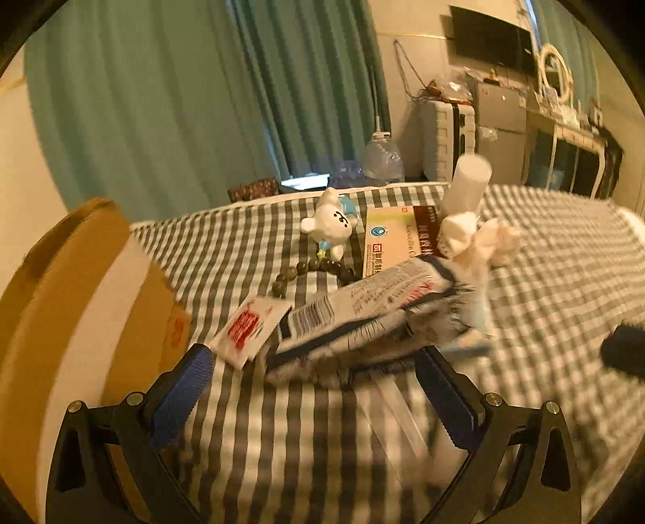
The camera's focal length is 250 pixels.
The estimated depth of the medicine box seen at (391, 237) from the camera is 219 mm.
Relative to the camera, the surface at (289, 310) sits at a depth of 209 mm.
When the checked cloth seen at (282, 423) and the white cloth seen at (480, 237) are compared by camera distance, the farther is the white cloth.
